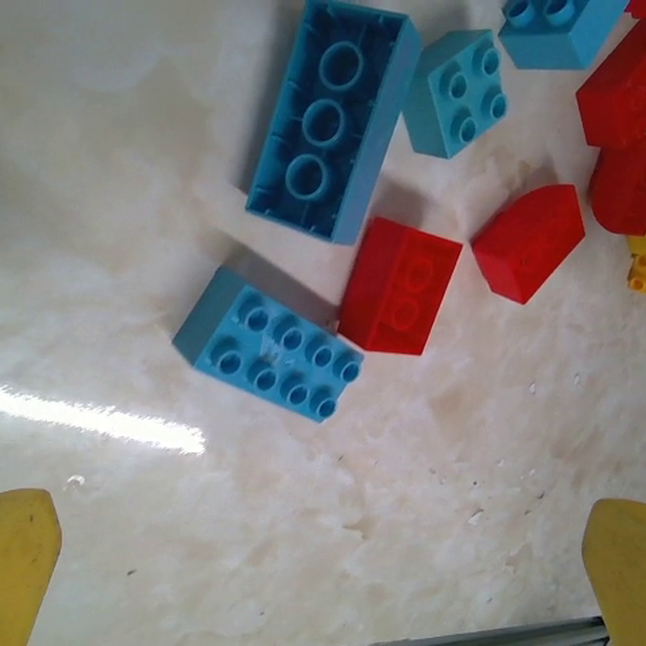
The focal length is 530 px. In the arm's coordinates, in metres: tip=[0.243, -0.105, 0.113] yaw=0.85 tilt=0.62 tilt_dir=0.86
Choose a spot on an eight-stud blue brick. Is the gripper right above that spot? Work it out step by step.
Eight-stud blue brick: at (238, 337)
Spot straight below the gripper: (137, 322)
Offset right in the picture ~ 0.026 m
Offset up in the picture ~ -0.005 m
Picture right, in the arm's axes = (cos(yaw), sin(yaw)) = (cos(0.85), sin(0.85)) = (0.660, 0.751)
Picture up, in the arm's axes = (-sin(yaw), cos(yaw)) = (-0.751, 0.660)
Move = offset right * picture right + offset up * picture up = 0.026 * (0.660, 0.751) + (-0.005) * (-0.751, 0.660) = (0.021, 0.016) m
Goal = tip + move = (0.243, -0.105) + (0.021, 0.016) = (0.264, -0.089) m
Distance to move = sqrt(0.021**2 + 0.016**2) = 0.026 m
Lined up (within 0.02 m)? 0.026 >= 0.02, so no
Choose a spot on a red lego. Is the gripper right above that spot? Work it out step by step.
Red lego: at (403, 268)
Spot straight below the gripper: (137, 322)
Offset right in the picture ~ 0.092 m
Offset up in the picture ~ 0.006 m
Picture right, in the arm's axes = (cos(yaw), sin(yaw)) = (cos(0.85), sin(0.85)) = (0.660, 0.751)
Picture up, in the arm's axes = (-sin(yaw), cos(yaw)) = (-0.751, 0.660)
Move = offset right * picture right + offset up * picture up = 0.092 * (0.660, 0.751) + 0.006 * (-0.751, 0.660) = (0.056, 0.073) m
Goal = tip + move = (0.243, -0.105) + (0.056, 0.073) = (0.299, -0.032) m
Distance to move = sqrt(0.056**2 + 0.073**2) = 0.092 m
Lined up (within 0.02 m)? 0.092 >= 0.02, so no
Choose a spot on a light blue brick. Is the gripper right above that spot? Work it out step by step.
Light blue brick: at (547, 34)
Spot straight below the gripper: (137, 322)
Offset right in the picture ~ 0.151 m
Offset up in the picture ~ 0.084 m
Picture right, in the arm's axes = (cos(yaw), sin(yaw)) = (cos(0.85), sin(0.85)) = (0.660, 0.751)
Picture up, in the arm's axes = (-sin(yaw), cos(yaw)) = (-0.751, 0.660)
Move = offset right * picture right + offset up * picture up = 0.151 * (0.660, 0.751) + 0.084 * (-0.751, 0.660) = (0.037, 0.169) m
Goal = tip + move = (0.243, -0.105) + (0.037, 0.169) = (0.280, 0.064) m
Distance to move = sqrt(0.037**2 + 0.169**2) = 0.173 m
Lined up (within 0.02 m)? 0.173 >= 0.02, so no
